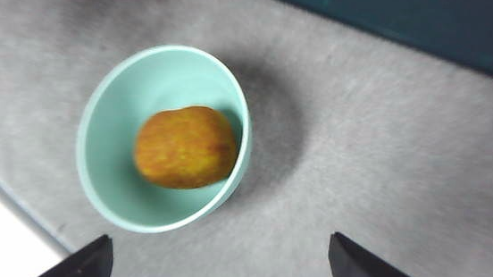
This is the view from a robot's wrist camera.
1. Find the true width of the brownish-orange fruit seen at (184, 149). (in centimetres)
About 7 centimetres.
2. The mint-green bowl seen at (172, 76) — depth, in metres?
About 0.29 metres.
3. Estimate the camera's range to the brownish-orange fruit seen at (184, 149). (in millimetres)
About 256 millimetres.
